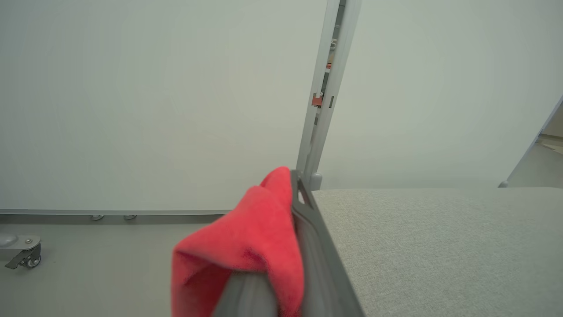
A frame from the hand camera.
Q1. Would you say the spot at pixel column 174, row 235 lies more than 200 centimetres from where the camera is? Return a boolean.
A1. false

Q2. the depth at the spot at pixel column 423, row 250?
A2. It's 31.2 centimetres away.

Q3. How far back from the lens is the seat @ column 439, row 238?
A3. Maybe 33.6 centimetres.

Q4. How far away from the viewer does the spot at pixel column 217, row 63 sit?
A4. Its depth is about 53.3 centimetres.

